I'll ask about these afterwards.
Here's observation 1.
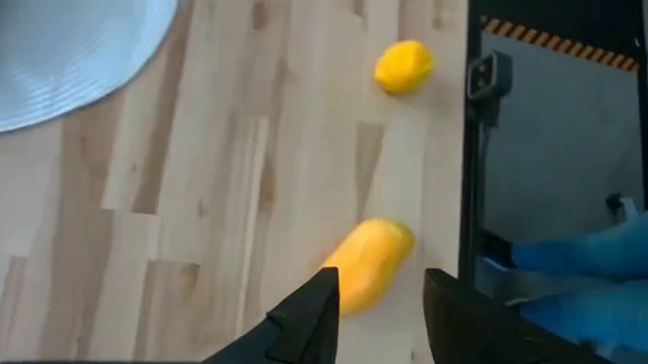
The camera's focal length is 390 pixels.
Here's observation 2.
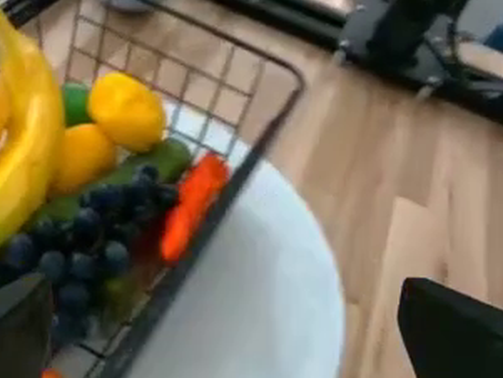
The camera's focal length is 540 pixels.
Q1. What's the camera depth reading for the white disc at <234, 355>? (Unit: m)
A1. around 0.357 meters

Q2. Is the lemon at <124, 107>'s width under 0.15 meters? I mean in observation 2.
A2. yes

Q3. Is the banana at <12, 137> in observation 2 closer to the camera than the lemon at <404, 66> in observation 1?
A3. yes

